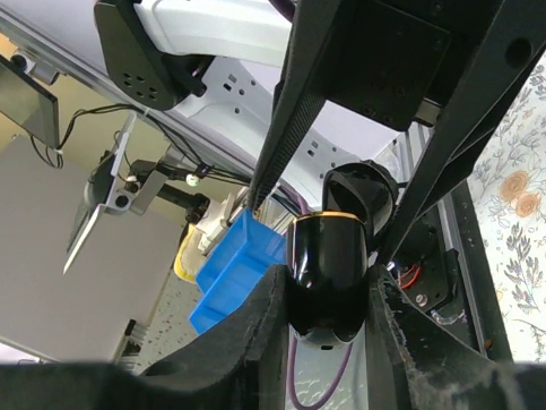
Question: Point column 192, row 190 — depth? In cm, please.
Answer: About 155.5 cm

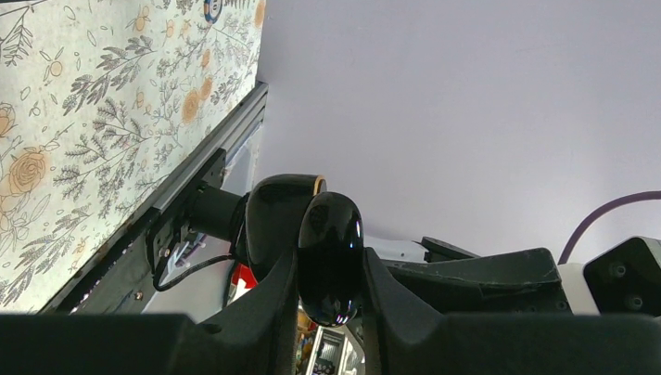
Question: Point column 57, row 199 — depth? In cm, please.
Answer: About 27.9 cm

